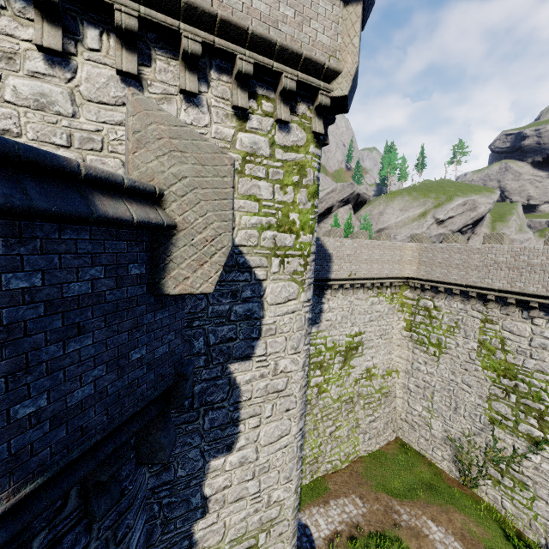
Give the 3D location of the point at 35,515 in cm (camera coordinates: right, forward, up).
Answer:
(-199, 228, -201)

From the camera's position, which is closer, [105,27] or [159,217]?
[159,217]

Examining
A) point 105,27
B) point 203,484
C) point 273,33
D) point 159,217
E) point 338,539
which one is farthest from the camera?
point 338,539

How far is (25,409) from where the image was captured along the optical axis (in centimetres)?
205

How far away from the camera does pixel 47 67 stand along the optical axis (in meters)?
4.12

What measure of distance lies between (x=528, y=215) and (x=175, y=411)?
10044 centimetres

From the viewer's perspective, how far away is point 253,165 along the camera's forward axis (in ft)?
19.3

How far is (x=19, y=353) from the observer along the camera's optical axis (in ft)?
6.53

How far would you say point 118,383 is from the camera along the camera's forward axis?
2.90 m

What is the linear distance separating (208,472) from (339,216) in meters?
60.1

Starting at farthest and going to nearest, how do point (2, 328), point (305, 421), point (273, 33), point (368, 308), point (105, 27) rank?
point (368, 308) → point (305, 421) → point (273, 33) → point (105, 27) → point (2, 328)

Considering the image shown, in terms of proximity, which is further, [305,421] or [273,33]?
[305,421]

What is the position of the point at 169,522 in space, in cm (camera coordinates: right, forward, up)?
(-227, 593, -536)

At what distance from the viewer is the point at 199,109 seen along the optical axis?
523 cm

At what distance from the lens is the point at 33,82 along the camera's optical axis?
406cm

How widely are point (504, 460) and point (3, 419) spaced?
23.3 m

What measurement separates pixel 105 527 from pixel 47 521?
1028 mm

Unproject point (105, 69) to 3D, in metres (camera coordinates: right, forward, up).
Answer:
(-2.74, 4.46, 3.34)

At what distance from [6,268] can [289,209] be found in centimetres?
528

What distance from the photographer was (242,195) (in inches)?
230

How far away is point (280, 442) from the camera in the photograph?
716 centimetres

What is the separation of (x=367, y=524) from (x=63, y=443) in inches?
748

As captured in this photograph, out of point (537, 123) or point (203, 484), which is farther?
point (537, 123)
